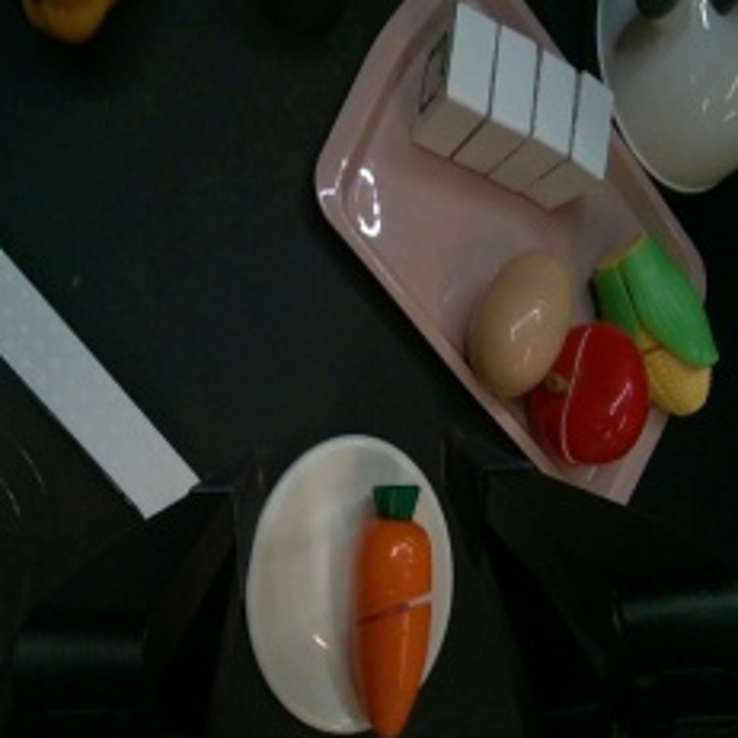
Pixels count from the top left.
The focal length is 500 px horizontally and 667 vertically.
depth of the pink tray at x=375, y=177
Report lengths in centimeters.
24.9 centimeters
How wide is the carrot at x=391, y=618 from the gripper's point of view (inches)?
1.1 inches
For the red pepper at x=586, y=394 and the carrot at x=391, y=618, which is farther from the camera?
the red pepper
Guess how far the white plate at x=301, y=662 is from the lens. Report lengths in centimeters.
21.1 centimeters
